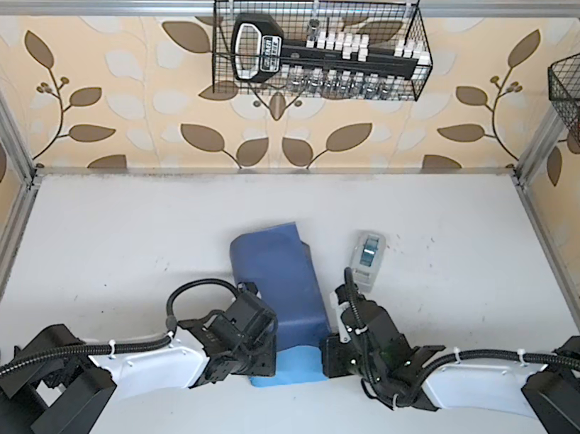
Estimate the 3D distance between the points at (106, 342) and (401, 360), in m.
0.42
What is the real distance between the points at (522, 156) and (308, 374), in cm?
75.4
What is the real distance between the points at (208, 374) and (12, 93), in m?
0.78
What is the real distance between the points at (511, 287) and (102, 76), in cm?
92.2
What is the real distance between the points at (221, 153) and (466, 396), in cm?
78.8
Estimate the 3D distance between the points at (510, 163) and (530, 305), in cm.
40.2
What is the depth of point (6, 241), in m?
1.17
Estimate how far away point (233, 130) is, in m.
1.18
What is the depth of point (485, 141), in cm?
118.9
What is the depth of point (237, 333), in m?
0.71
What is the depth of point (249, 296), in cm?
72.4
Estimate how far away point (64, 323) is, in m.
0.52
